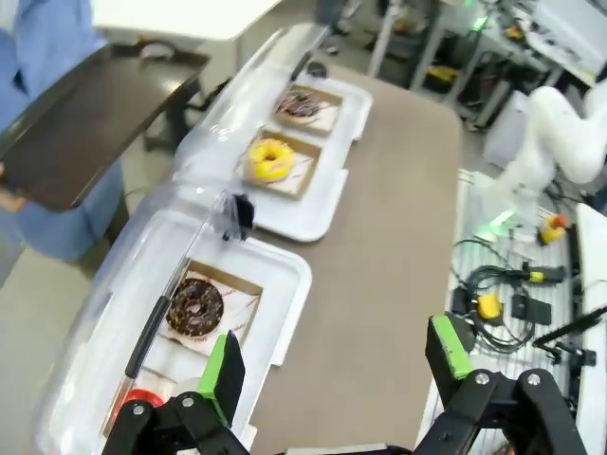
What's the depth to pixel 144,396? Around 41.9 cm.
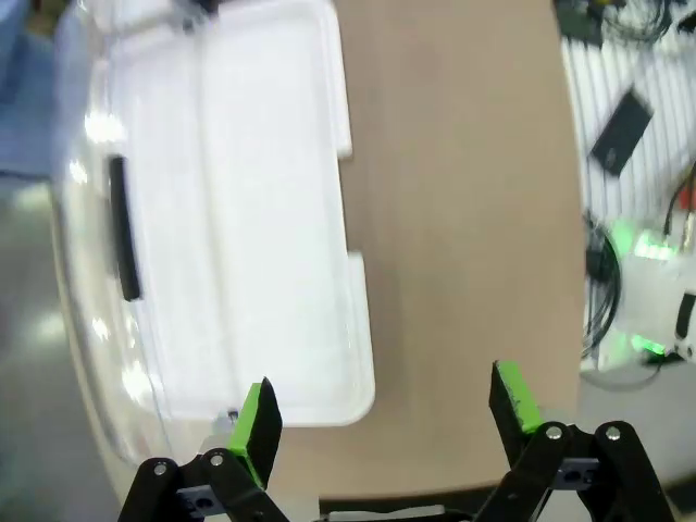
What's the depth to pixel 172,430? Around 44.1 cm.
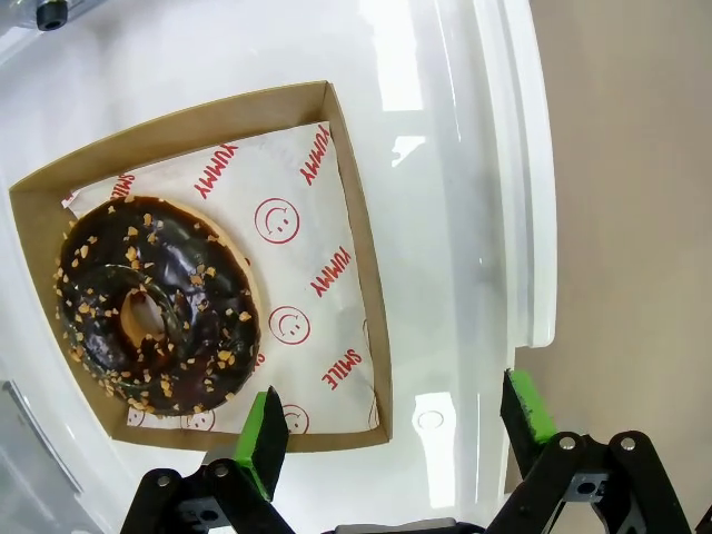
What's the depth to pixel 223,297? Around 13.5 cm.
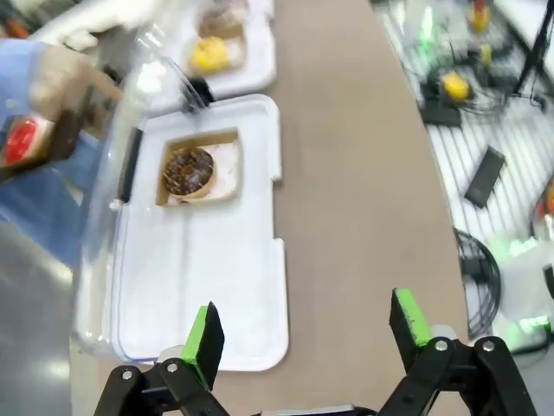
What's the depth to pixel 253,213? Around 47.6 cm.
